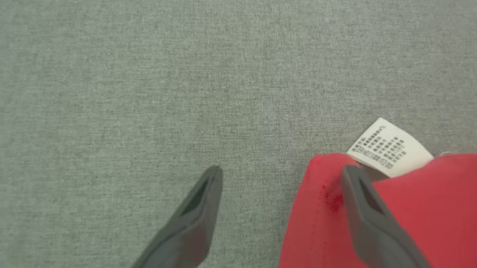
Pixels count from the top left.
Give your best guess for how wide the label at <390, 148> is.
3.0 centimetres.
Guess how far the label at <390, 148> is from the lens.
13.8 centimetres.
